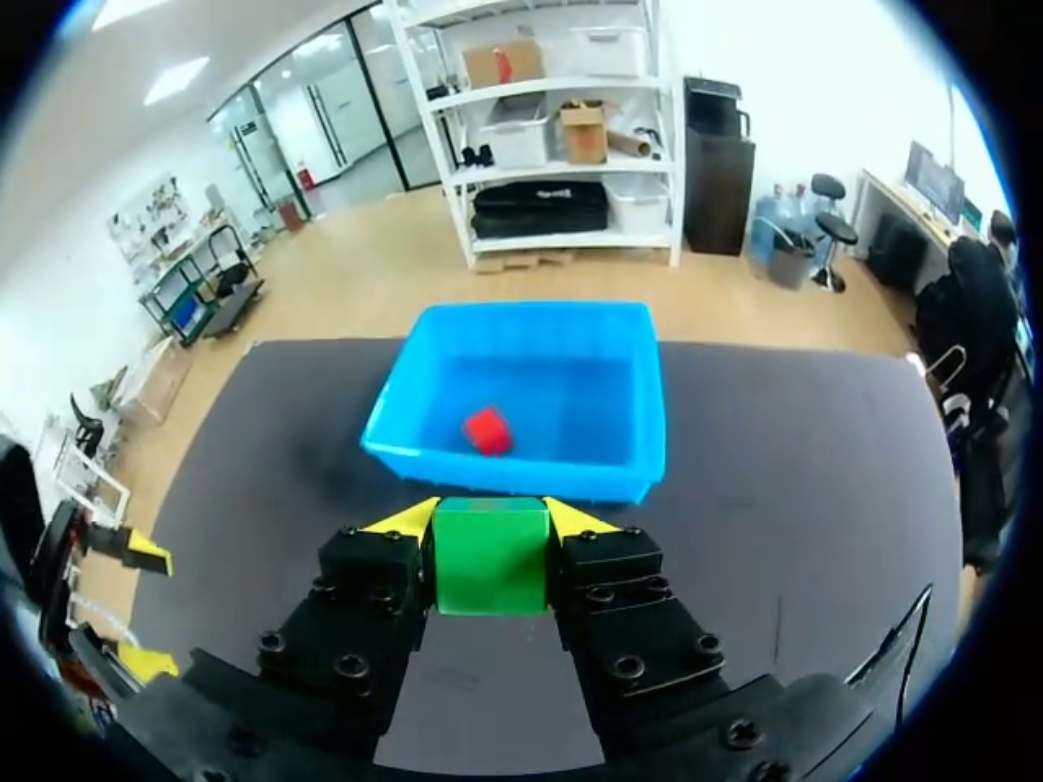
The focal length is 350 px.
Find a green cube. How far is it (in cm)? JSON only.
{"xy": [491, 554], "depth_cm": 8.5}
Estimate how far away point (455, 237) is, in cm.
216.3
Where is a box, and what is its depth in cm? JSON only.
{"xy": [610, 470], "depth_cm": 20.8}
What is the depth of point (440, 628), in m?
0.217
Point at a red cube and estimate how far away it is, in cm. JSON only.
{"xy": [488, 432], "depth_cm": 28.8}
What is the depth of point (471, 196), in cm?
177.1
